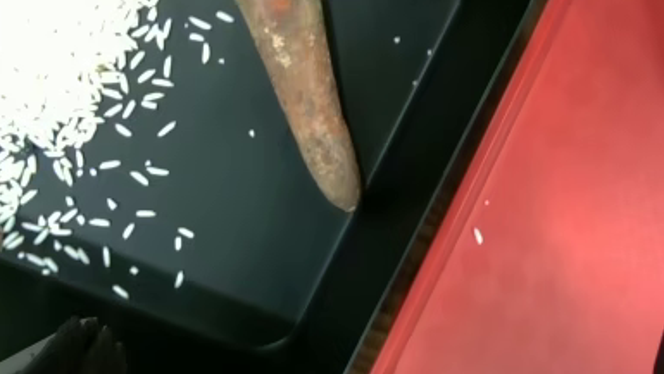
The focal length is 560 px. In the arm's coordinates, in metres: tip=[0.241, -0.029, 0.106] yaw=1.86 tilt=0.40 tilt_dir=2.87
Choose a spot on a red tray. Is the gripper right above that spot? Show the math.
Red tray: at (632, 221)
Going straight down, the gripper lands at: (316, 206)
Gap right in the picture ≈ 0.135 m
Gap up in the picture ≈ -0.012 m
Picture right, in the arm's axes = (cos(yaw), sin(yaw)) = (cos(1.86), sin(1.86)) = (-0.285, 0.958)
Picture up, in the arm's axes = (-sin(yaw), cos(yaw)) = (-0.958, -0.285)
Move = gap right × picture right + gap up × picture up = 0.135 × (-0.285, 0.958) + (-0.012) × (-0.958, -0.285) = (-0.027, 0.133) m
New position = tip + move = (0.241, -0.029) + (-0.027, 0.133) = (0.214, 0.104) m
Distance to move = √((-0.027)² + 0.133²) = 0.136 m
Lined up (within 0.02 m)? 0.136 ≥ 0.02, so no
